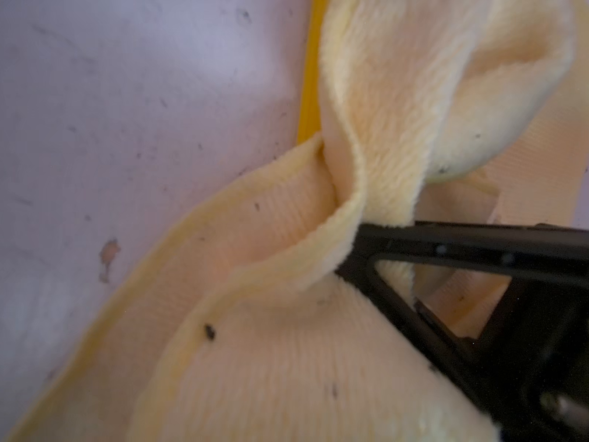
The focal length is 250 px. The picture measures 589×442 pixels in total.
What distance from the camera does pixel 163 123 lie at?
0.065 meters

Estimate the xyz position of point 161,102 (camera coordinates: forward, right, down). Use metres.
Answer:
(0.064, -0.033, -0.028)

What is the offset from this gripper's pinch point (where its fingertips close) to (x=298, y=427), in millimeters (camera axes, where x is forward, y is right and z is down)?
(-49, -6, -13)

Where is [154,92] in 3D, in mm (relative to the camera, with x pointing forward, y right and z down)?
(63, -34, -30)

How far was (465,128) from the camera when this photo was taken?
0.201 feet

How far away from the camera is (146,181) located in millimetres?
66

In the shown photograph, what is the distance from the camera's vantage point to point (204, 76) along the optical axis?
6.6cm

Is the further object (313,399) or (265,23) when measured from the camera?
(265,23)

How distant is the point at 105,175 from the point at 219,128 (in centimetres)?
2.9

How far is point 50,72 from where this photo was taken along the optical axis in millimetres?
56

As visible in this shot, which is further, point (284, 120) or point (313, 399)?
point (284, 120)

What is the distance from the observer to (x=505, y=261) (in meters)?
0.060

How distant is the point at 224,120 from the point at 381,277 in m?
0.063

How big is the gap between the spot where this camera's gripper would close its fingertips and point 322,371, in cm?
4.9

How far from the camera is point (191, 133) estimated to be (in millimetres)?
68

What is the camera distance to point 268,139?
0.075m

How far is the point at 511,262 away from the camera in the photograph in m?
0.060

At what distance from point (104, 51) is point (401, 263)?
9.3 cm

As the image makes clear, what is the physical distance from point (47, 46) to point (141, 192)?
32 mm

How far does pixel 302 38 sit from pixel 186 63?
0.034m

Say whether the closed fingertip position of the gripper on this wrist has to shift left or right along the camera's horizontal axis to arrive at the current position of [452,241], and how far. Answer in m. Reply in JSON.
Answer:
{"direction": "right", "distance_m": 0.037}

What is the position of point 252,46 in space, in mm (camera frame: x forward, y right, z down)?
(68, -11, -45)

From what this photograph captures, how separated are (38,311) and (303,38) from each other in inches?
3.76
